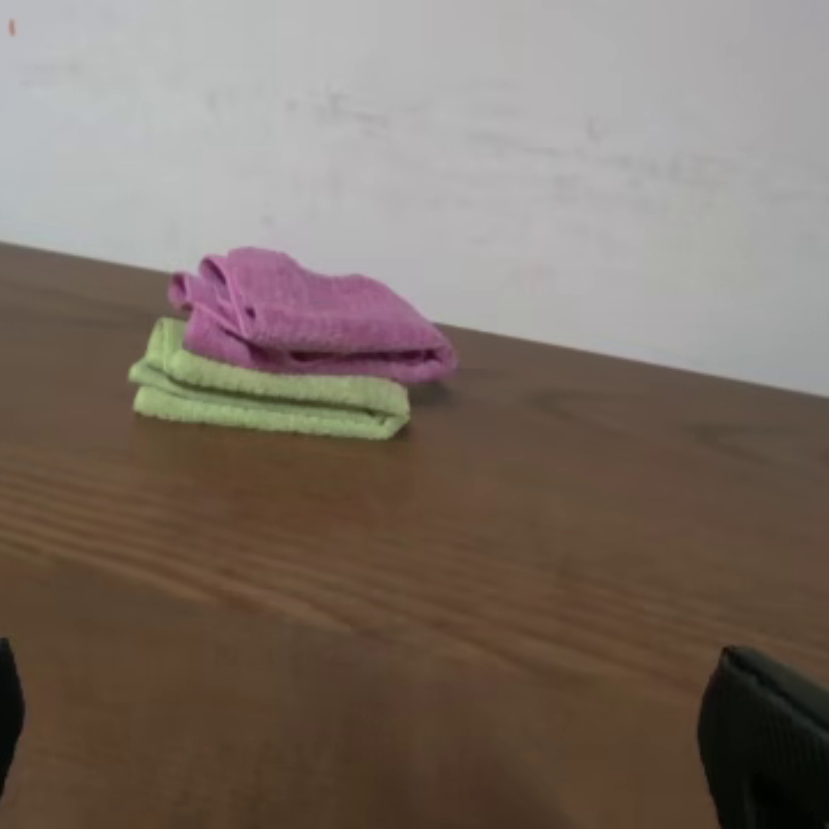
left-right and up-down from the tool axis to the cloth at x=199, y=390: Left by 9.2 centimeters, down by 10.6 centimeters.
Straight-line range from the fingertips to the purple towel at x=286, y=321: 33.8 centimeters.
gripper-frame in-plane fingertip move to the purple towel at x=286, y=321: Left by 3.9 centimeters, down by 6.5 centimeters.
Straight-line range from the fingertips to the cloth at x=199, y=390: 35.6 centimeters.
